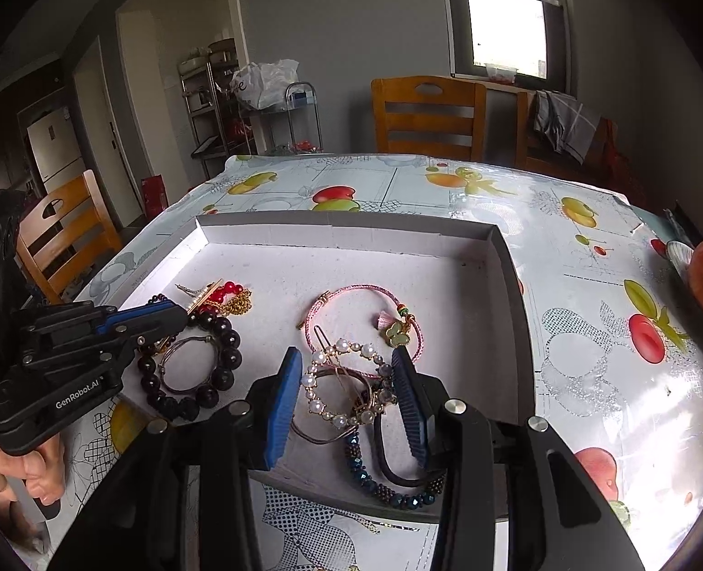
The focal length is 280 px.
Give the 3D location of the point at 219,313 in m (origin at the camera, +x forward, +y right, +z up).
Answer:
(0.195, -0.099, -0.021)

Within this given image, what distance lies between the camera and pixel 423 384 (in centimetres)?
9.0

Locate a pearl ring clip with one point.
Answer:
[343,384]

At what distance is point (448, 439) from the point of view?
6.8cm

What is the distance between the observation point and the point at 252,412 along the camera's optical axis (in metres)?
0.075

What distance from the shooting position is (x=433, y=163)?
40.1cm

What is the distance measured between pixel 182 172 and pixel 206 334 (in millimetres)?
2397

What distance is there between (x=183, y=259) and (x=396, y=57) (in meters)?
1.109

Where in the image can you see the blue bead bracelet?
(385, 489)

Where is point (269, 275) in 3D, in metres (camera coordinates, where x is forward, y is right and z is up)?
(0.227, -0.068, 0.008)

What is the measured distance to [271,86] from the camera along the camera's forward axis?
32.72 inches

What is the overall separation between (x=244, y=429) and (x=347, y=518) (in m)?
0.078

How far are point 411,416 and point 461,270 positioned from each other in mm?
152

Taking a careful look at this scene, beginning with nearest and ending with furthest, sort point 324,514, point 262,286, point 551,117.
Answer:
point 324,514 → point 262,286 → point 551,117

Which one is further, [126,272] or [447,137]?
[447,137]

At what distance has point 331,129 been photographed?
1124 mm

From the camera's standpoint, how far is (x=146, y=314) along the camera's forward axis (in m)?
0.133

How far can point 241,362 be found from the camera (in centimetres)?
16.6
